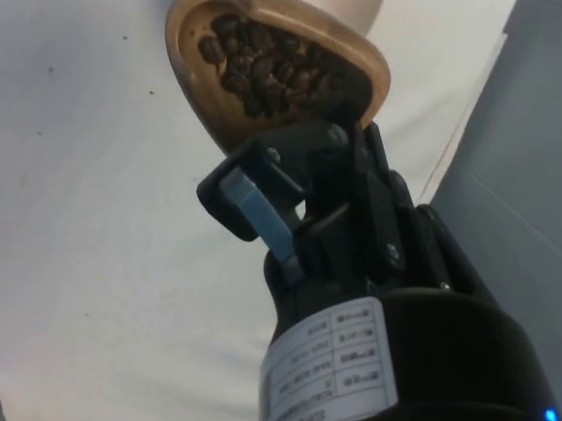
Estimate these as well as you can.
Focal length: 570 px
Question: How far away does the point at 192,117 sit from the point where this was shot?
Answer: roughly 44 centimetres

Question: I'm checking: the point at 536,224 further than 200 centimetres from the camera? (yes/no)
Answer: no

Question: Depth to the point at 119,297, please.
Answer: roughly 52 centimetres

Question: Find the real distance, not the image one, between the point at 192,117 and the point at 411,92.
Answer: roughly 20 centimetres

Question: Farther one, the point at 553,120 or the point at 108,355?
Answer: the point at 553,120

